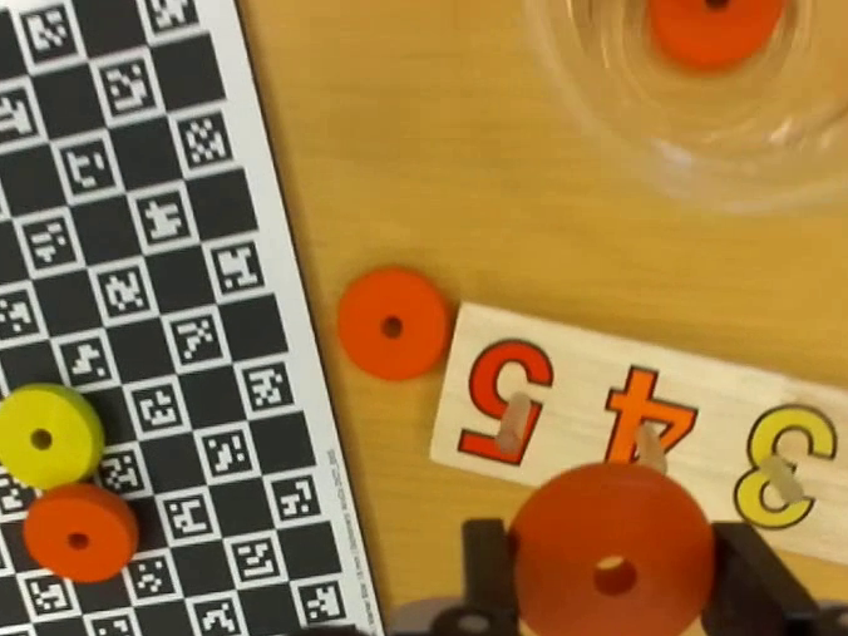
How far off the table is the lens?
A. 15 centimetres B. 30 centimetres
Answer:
B
